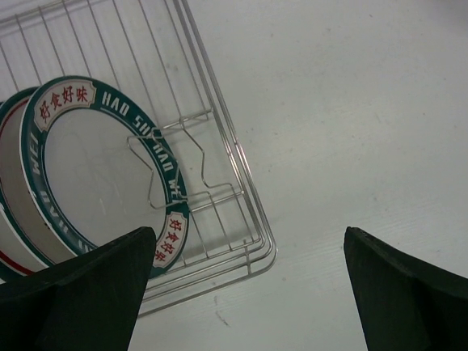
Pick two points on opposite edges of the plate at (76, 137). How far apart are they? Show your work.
Actual span ≈ 18.5 cm
Edge pixels: (42, 86), (165, 271)
Span in the image = sqrt((165 - 42)^2 + (271 - 86)^2) = 222 px
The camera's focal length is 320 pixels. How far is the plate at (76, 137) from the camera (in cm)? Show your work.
Distance from the camera = focal length * actual span / span in the image = 320 * 18.5 / 222 = 26.7 cm
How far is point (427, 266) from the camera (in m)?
0.096
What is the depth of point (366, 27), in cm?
40.7
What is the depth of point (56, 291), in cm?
7.8
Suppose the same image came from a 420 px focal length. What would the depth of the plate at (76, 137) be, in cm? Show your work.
Distance from the camera = focal length * actual span / span in the image = 420 * 18.5 / 222 = 35.0 cm
